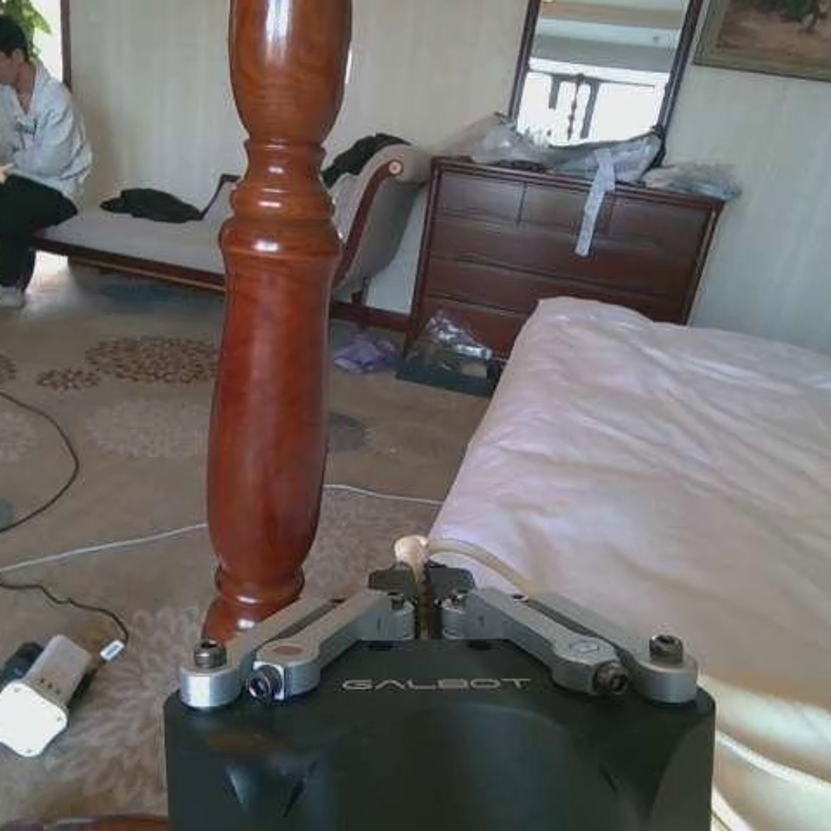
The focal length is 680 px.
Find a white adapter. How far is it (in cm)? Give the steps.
Location: (26, 714)
Endpoints: (22, 678), (66, 720)
Size in the image = √((66 - 22)² + (720 - 678)²) = 61 px
Physical size ≈ 8.8 cm
Distance from the camera = focal length · physical size / size in the image = 680 · 8.8 / 61 = 98.1 cm
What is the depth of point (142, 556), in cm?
148.3
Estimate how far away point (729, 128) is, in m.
2.947
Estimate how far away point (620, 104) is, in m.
2.997
